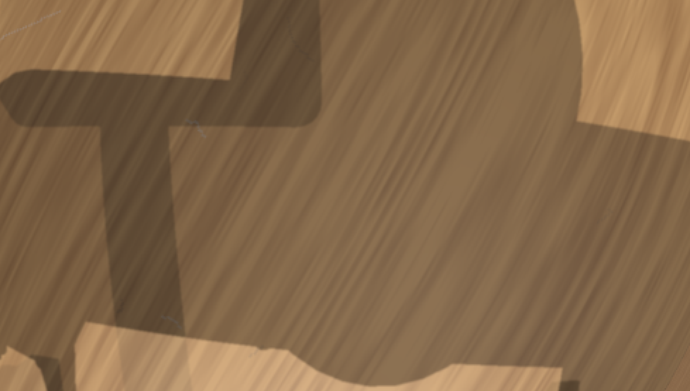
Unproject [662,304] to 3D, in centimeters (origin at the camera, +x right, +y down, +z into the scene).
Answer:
(7.8, 2.6, 12.1)

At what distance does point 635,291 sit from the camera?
4.74 inches

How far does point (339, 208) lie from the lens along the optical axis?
0.116 metres

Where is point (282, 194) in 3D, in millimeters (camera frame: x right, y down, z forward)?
(-13, 0, 115)

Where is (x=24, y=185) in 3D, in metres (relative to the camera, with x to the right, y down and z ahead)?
(-0.071, -0.002, 0.112)

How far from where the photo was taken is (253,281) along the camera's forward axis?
0.377 feet

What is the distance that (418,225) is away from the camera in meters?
0.117

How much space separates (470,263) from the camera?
0.118 meters

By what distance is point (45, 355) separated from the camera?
0.112 m

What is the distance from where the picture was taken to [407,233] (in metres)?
0.117

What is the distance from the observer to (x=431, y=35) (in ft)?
0.385

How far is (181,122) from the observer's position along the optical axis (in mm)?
114
